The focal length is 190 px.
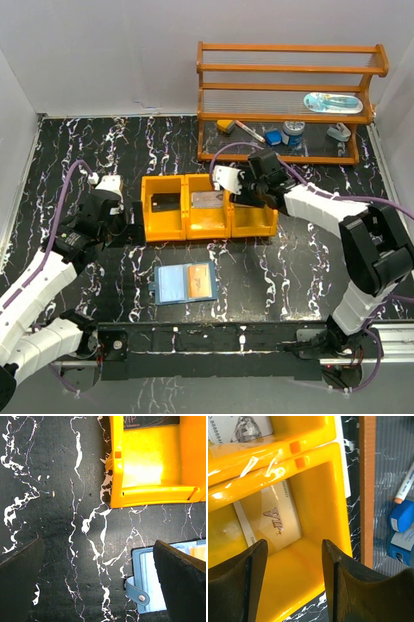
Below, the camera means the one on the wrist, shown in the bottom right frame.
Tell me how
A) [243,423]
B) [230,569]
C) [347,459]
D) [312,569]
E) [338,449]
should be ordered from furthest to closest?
[347,459] > [312,569] > [243,423] > [338,449] > [230,569]

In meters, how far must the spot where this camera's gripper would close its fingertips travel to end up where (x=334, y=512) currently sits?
0.042

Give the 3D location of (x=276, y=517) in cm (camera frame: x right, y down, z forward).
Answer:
(-3.8, -0.1, 19.8)

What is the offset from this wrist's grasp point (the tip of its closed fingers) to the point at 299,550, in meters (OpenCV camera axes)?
(0.001, 0.016, 0.063)

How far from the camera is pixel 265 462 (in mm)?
102

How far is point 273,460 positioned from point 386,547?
30.0cm

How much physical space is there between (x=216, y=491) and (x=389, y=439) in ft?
0.817

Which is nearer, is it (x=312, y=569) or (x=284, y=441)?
(x=284, y=441)

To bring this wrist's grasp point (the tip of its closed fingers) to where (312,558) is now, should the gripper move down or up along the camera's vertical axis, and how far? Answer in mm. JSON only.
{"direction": "down", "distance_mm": 22}

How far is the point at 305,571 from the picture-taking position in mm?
182

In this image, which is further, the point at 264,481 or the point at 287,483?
the point at 287,483

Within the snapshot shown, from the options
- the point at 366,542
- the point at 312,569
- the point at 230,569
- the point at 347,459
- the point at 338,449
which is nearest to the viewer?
the point at 230,569

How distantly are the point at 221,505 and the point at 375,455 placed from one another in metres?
0.221

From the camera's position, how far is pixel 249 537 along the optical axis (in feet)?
0.615

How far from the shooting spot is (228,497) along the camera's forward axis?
95mm

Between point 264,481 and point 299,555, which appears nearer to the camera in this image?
point 264,481

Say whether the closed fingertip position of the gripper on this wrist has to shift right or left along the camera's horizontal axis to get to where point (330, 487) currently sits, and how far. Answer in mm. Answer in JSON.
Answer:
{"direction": "right", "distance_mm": 29}

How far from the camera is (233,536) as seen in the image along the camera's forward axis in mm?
180

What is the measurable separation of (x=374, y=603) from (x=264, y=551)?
95 mm

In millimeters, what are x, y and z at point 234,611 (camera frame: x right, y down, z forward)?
(-31, 37, 73)

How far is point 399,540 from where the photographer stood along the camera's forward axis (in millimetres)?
318

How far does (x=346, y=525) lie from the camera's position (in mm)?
162

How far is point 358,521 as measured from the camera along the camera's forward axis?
288mm

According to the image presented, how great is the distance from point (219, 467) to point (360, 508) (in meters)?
0.208

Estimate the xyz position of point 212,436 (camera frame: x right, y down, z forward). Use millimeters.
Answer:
(-79, -65, 144)

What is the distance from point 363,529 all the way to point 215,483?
0.225 meters

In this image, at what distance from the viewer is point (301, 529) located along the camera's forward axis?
0.223 m
